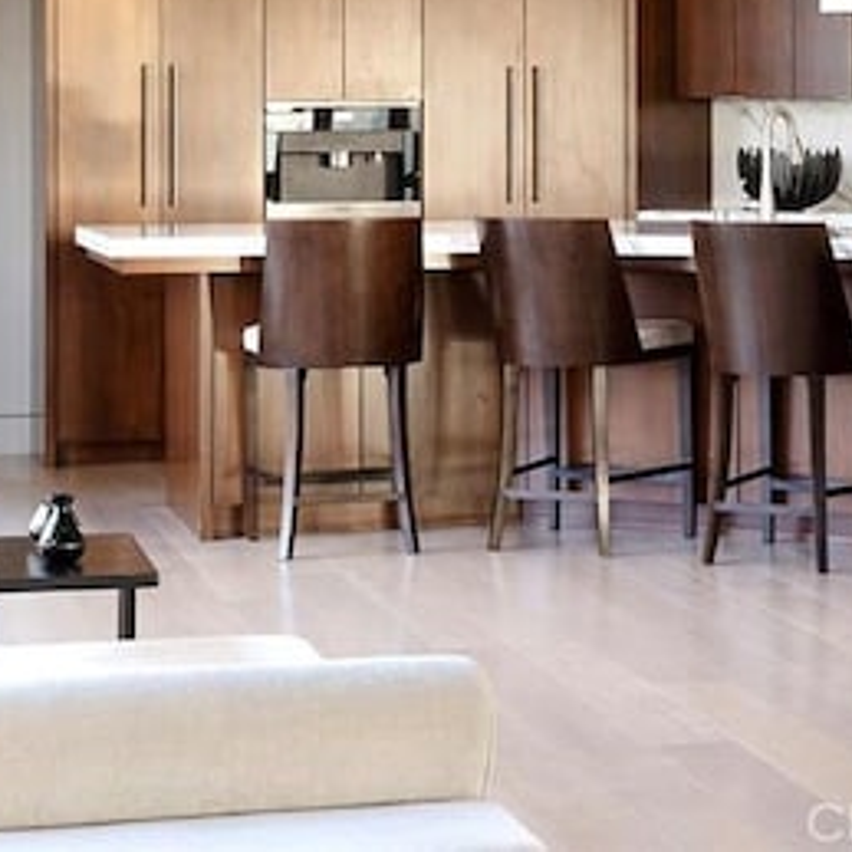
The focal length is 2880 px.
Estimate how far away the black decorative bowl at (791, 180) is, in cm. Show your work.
Opposite edges: (737, 176), (842, 176)
Actual span ≈ 38.3 cm
Span in pixels = 842 − 737 = 105 px
Distance from the camera = focal length × actual span / span in pixels = 2880 × 38.3 / 105 = 1050.5 cm
